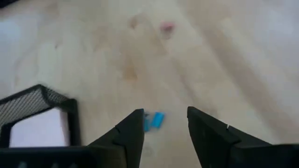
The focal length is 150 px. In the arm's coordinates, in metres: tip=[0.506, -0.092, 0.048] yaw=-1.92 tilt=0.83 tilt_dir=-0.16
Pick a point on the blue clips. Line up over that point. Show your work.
Blue clips: pixel (154, 120)
Going straight down, the gripper lands at: (171, 126)
Error right in the picture ~ -0.016 m
Error up in the picture ~ 0.007 m
Picture right, in the arm's axes = (cos(yaw), sin(yaw)) = (cos(-1.92), sin(-1.92)) = (-0.342, -0.940)
Picture up, in the arm's axes = (-sin(yaw), cos(yaw)) = (0.940, -0.342)
Move = error right * picture right + error up * picture up = -0.016 * (-0.342, -0.940) + 0.007 * (0.940, -0.342) = (0.012, 0.013) m
Target = tip + move = (0.506, -0.092) + (0.012, 0.013) = (0.518, -0.079) m
Length of the move = sqrt(0.012**2 + 0.013**2) = 0.018 m
Lined up to begin with (within 0.02 m)? 0.018 < 0.02, so yes
